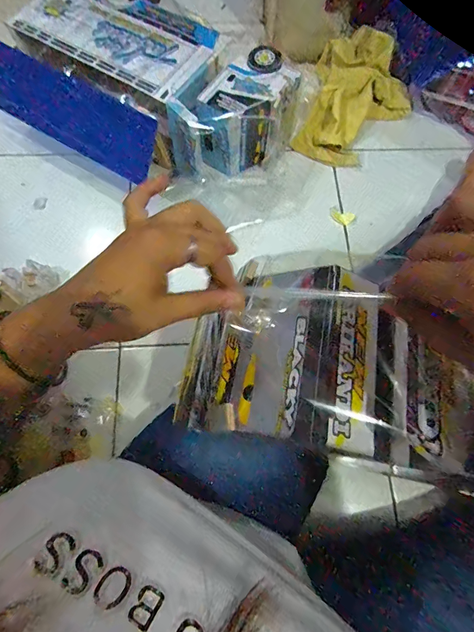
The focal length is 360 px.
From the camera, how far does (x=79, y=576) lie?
171mm

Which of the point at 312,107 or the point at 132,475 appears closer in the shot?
the point at 132,475

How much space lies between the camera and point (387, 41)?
0.735 m

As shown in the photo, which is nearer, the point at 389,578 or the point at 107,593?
the point at 107,593

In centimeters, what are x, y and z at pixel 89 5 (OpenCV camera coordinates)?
(-26.0, -54.8, 63.7)

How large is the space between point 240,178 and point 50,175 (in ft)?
1.261

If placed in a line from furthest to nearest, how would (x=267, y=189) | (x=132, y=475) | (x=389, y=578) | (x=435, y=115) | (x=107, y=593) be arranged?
(x=435, y=115) > (x=267, y=189) > (x=389, y=578) > (x=132, y=475) > (x=107, y=593)

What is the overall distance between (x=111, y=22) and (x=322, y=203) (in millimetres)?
486

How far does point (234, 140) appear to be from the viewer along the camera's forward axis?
62.3cm

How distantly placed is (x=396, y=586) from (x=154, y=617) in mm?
438

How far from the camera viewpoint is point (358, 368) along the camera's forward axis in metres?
0.272

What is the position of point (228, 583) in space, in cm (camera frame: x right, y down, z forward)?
(-0.5, 14.3, 19.3)

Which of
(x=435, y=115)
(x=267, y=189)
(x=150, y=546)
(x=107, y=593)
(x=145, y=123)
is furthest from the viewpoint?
(x=435, y=115)

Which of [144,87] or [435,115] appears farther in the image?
[435,115]

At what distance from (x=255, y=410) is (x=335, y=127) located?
0.649 m

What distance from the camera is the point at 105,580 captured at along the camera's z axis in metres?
0.173

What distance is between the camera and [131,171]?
597 mm

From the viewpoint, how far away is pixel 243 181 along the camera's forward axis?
0.673 meters

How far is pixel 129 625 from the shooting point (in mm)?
159

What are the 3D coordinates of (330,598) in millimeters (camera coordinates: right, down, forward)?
(125, 376, 480)

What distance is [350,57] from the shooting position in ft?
2.563

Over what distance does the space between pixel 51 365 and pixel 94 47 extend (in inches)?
24.33

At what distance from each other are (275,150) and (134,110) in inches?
10.73
